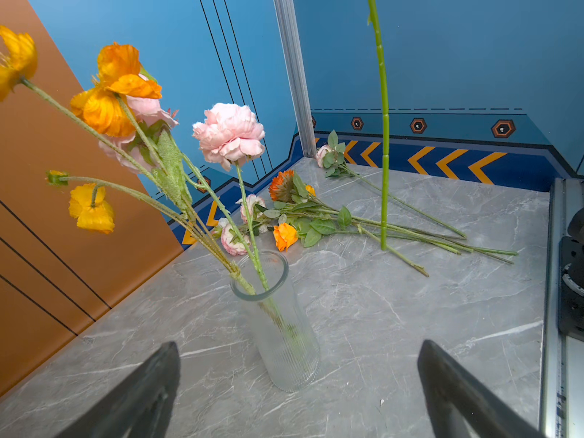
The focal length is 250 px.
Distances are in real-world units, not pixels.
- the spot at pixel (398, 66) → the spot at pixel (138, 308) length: 85.8 cm.
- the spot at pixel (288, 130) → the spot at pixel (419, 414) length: 83.1 cm.
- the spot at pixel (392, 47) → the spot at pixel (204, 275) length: 72.9 cm.
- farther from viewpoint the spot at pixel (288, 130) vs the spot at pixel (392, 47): The spot at pixel (288, 130).
